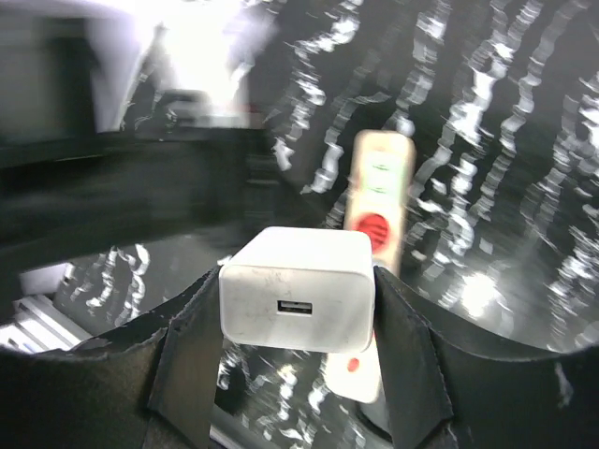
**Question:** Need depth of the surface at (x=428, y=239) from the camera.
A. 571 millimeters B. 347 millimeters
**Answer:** B

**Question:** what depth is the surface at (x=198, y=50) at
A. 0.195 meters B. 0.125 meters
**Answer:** A

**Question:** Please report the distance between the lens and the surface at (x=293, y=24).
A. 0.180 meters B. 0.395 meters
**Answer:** B

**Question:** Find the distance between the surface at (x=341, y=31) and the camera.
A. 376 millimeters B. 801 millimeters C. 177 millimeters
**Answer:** A

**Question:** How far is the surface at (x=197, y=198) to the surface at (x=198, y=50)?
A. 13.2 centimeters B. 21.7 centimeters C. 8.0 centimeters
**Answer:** C

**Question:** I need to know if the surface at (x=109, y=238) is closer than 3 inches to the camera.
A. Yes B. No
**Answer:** B

